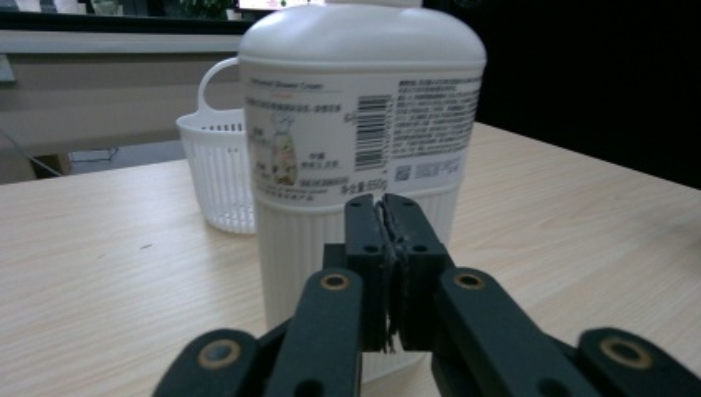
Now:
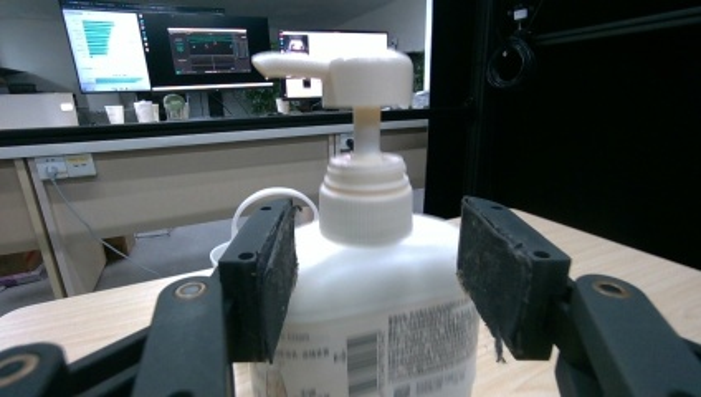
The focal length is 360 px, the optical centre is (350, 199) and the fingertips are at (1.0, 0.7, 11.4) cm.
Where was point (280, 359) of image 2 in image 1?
[290, 114]
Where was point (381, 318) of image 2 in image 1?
[392, 81]
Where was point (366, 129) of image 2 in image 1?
out of view
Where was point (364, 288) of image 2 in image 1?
[376, 42]
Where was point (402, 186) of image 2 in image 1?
out of view
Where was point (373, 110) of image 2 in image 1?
out of view
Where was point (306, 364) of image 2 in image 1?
[317, 121]
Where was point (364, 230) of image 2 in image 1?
out of view
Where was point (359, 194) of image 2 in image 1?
out of view
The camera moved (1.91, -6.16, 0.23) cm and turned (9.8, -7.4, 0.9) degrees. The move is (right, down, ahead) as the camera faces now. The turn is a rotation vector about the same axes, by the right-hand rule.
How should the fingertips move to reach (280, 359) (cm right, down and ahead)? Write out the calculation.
In image 1: (290, 114)
Lens distortion: small
With the camera's turn undone = (290, 114) rotated by (-9.8, 7.4, -0.9) degrees = (337, 178)
Shift in y = 178 - 359 = -181 px
Pixels from centre = 178 - 199 = -21 px
Depth = (focal length * move down - pixels from centre * move ahead) / shift = (360 * (-6.16) - (-21) * 0.23) / (-181) = (-2217.6 - (-4.83)) / (-181) = -2212.77 / (-181) = 12.2 cm
Right of the camera = (x - centre x) * depth / focal length = (280 - 350) * 12.2 / 360 = -2.4 cm
Down from the camera = (y - centre y) * depth / focal length = (359 - 199) * 12.2 / 360 = 5.4 cm
Offset = (right, down, depth) - fingertips = (-2.4, 5.4, 12.2) - (1.0, 0.7, 11.4) = (-3.4, 4.7, 0.8) cm
Between the fingers? no
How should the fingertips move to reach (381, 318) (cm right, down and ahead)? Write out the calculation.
In image 1: (392, 81)
Lens distortion: small
With the camera's turn undone = (392, 81) rotated by (-9.8, 7.4, -0.9) degrees = (436, 143)
Shift in y = 143 - 318 = -175 px
Pixels from centre = 143 - 199 = -56 px
Depth = (focal length * move down - pixels from centre * move ahead) / shift = (360 * (-6.16) - (-56) * 0.23) / (-175) = (-2217.6 - (-12.88)) / (-175) = -2204.72 / (-175) = 12.6 cm
Right of the camera = (x - centre x) * depth / focal length = (381 - 350) * 12.6 / 360 = 1.1 cm
Down from the camera = (y - centre y) * depth / focal length = (318 - 199) * 12.6 / 360 = 4.2 cm
Offset = (right, down, depth) - fingertips = (1.1, 4.2, 12.6) - (1.0, 0.7, 11.4) = (0.1, 3.5, 1.2) cm
Between the fingers? no
